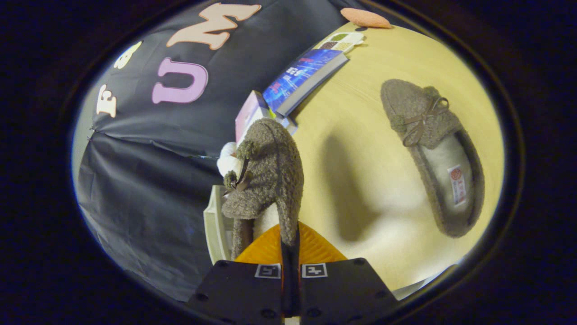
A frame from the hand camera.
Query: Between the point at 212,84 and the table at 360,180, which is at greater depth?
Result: point at 212,84
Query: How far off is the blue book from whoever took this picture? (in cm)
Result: 30.0
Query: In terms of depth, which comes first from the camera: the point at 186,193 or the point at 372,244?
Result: point at 372,244
